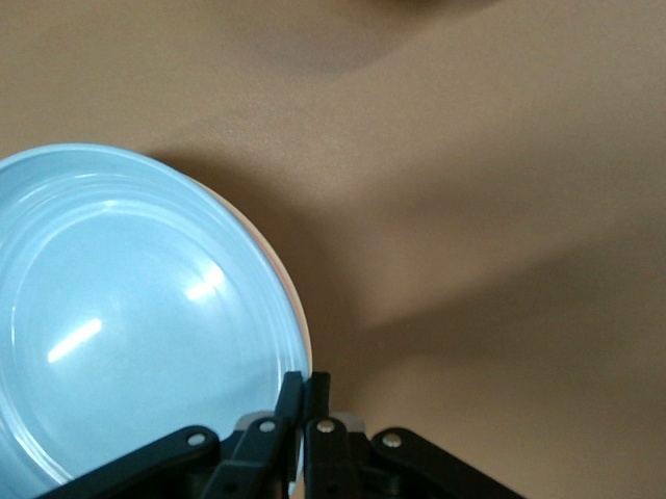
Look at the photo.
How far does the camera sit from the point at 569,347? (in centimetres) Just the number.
20.1
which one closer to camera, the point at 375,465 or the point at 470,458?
point at 375,465
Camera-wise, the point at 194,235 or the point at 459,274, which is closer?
point at 194,235
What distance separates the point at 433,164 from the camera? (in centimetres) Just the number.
19.4
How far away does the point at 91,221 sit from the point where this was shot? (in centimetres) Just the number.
17.7
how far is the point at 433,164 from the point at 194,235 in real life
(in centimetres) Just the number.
11.5
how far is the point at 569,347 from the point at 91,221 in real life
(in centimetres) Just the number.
23.5
